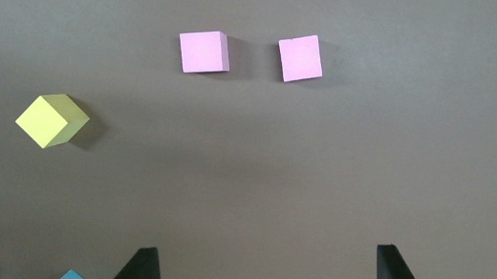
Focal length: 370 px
**Question:** Moving the light purple block at pixel (301, 59) only sideways to close the gap with the yellow block at pixel (54, 118), does it go left or right?
**Answer:** left

**Question:** In the camera image, is it false that the yellow block at pixel (54, 118) isn't on the light pink block at pixel (203, 48)'s left?
**Answer:** yes

**Question:** Camera's view: is leftward or rightward the way to push the light purple block at pixel (301, 59) so it ends up touching the light pink block at pixel (203, 48)?
**Answer:** leftward

